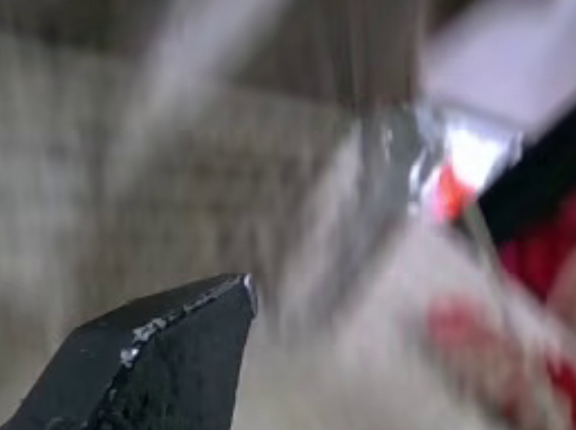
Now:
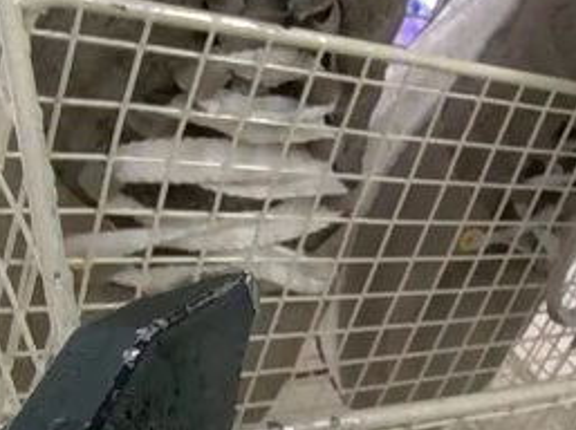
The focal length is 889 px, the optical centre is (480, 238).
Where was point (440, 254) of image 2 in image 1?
hidden
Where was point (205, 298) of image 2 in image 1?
on the gripper
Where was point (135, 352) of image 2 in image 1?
on the gripper
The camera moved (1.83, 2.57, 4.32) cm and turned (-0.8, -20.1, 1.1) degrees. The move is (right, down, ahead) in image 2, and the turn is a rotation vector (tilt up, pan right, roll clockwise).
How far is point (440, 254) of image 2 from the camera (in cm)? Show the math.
Match in image 1: hidden, so can't triangulate
Depth ≈ 26.2 cm
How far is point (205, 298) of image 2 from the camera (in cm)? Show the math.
Match in image 1: it moves with the camera, so can't triangulate
Depth ≈ 8.6 cm
